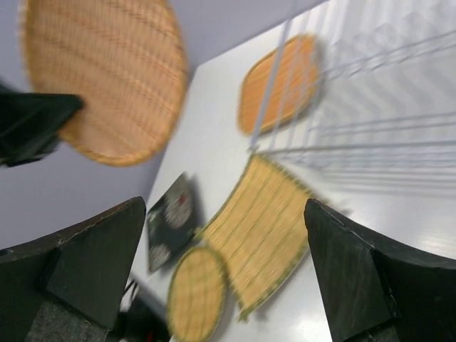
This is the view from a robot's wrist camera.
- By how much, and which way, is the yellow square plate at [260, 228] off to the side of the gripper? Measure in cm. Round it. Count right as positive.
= 5
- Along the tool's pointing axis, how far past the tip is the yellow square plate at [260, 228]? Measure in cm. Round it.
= 15
